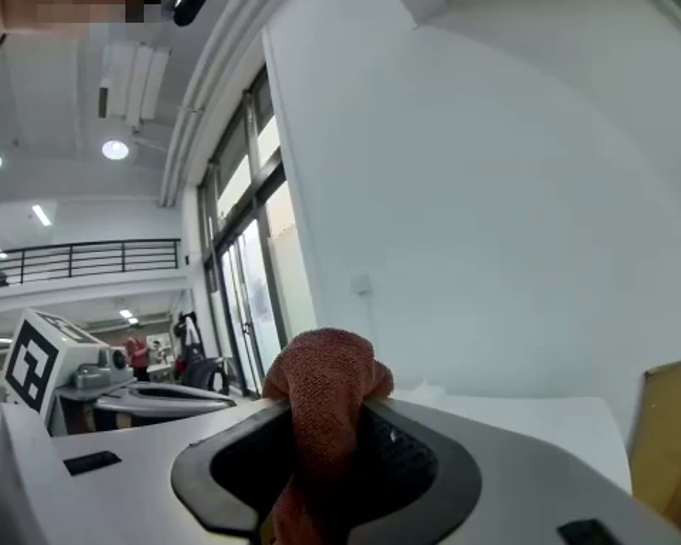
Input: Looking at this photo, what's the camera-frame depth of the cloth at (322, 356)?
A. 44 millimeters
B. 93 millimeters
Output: B
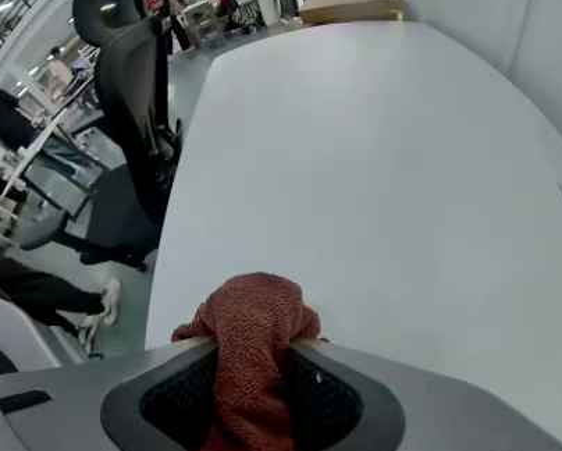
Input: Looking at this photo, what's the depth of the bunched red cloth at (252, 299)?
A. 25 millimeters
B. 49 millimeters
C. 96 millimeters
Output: C
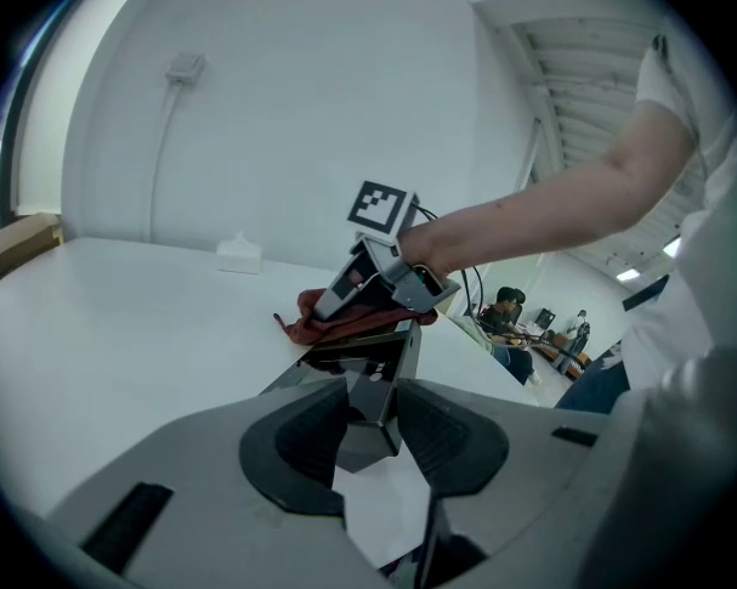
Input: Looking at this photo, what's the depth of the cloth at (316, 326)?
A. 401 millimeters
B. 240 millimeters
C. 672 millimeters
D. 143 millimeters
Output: B
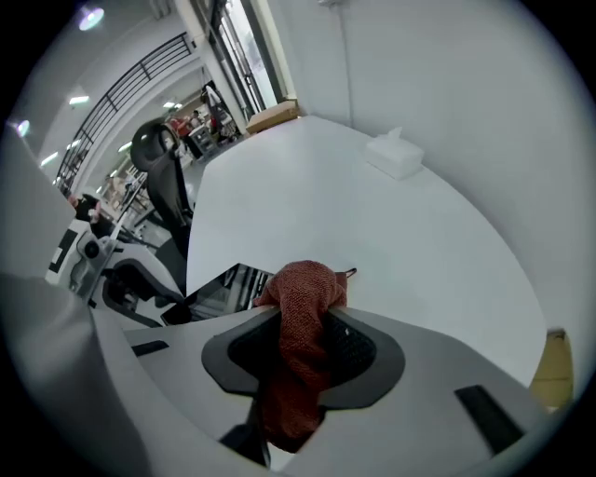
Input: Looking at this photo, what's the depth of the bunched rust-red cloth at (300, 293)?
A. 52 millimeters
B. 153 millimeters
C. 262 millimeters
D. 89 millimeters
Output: D
